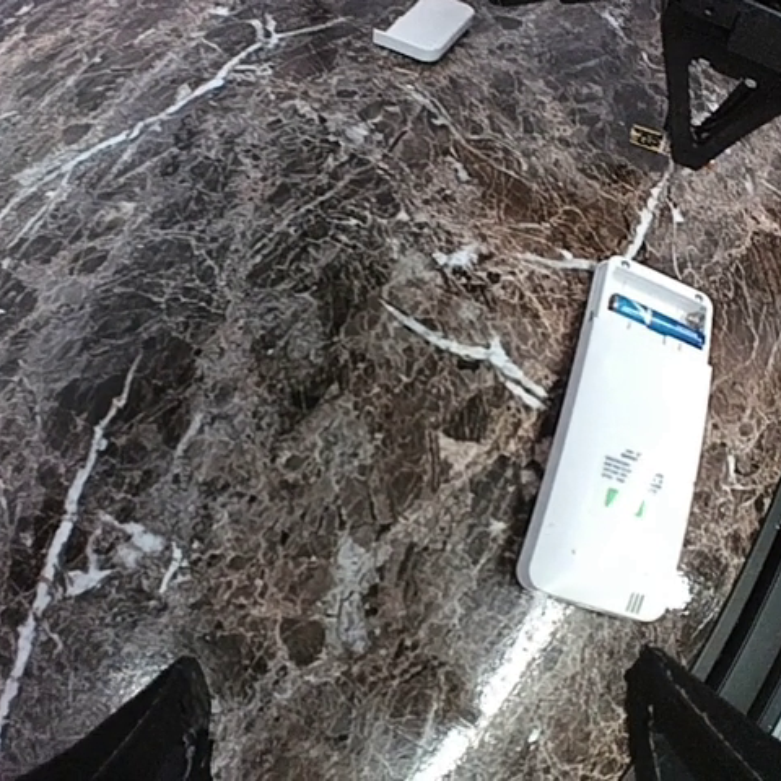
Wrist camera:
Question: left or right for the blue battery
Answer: right

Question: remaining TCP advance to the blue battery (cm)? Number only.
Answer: 13.9

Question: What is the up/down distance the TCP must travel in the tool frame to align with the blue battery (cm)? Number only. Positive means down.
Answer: -3.5

